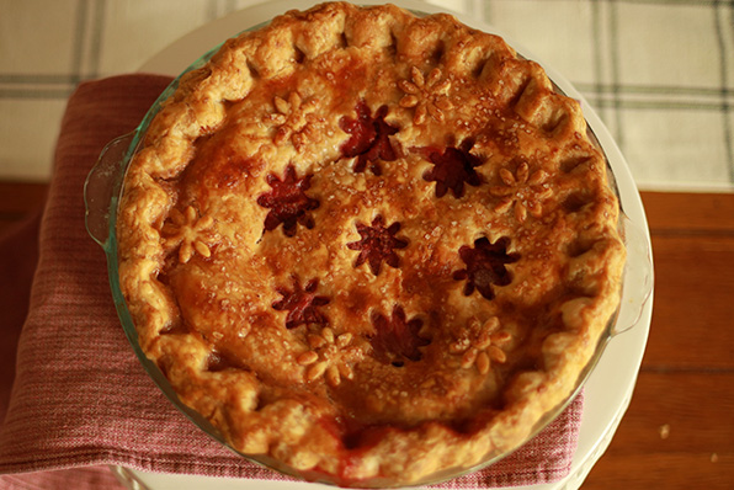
(1) How far is the pastry flower decoration @ (330, 356) from me, looking through this camera (centimeters)? Round it.
Solution: Looks like 48 cm.
(2) How far is the flower-shaped pastry cutout @ (288, 202) from me, looking through this camera (centimeters)? Round it.
Solution: Looks like 51 cm.
(3) How far is point (599, 222) from me, looking through this camera (centimeters)? Round it.
Solution: Looks like 48 cm.
(4) How far is point (139, 238) from me, looking through this camera (centimeters)? Round it.
Solution: Looks like 49 cm.
(5) How far is point (286, 397) from me, looking through this camera (centimeters)? Round it.
Solution: Looks like 47 cm.
(6) How far is point (457, 222) from me, looking through this camera (centimeters)? Round it.
Solution: Looks like 50 cm.
(7) Not the pixel distance, the real one: how far is the pastry flower decoration @ (330, 356) from point (457, 222) (centimeters)? Round it.
Solution: Estimated: 9 cm.
(8) Let me check the distance from point (139, 238) to the flower-shaped pastry cutout @ (288, 202). Measure in centimeters. Round it.
Solution: Looks like 7 cm.
